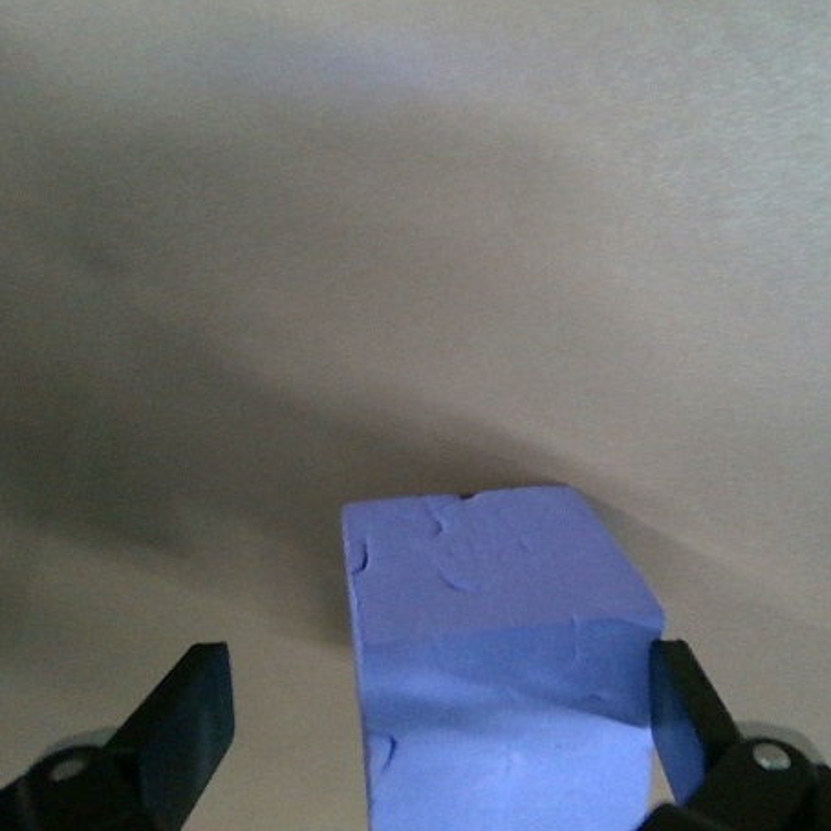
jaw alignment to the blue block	1.4 cm to the right and 1.9 cm up
